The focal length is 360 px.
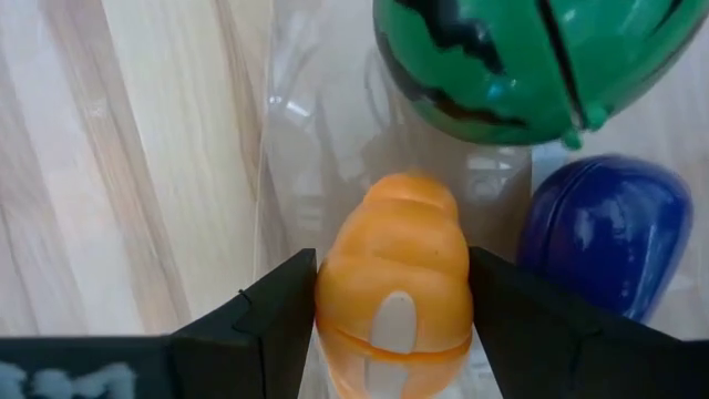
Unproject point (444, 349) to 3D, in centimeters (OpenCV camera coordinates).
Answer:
(2.1, 3.6, 8.5)

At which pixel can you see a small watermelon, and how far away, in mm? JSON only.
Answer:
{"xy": [521, 61], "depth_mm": 55}

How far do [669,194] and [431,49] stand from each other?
66 mm

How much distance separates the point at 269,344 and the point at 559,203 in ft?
0.23

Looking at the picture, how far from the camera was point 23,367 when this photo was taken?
0.04 metres

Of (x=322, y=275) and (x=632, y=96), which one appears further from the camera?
(x=322, y=275)

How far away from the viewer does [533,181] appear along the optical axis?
11.1cm

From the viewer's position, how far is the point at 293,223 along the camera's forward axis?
0.411ft

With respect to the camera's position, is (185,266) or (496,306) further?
(185,266)

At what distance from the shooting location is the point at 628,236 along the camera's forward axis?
3.07 inches

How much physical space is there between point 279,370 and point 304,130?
0.253ft

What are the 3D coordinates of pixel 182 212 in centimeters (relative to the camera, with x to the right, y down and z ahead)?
(-6.4, 0.4, 13.1)

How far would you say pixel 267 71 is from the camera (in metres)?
0.12

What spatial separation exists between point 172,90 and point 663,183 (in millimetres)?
147

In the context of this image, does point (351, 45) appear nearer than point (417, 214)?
No

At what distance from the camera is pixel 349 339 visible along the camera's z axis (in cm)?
8.5

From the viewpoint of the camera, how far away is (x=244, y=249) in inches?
5.10

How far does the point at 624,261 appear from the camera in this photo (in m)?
0.08
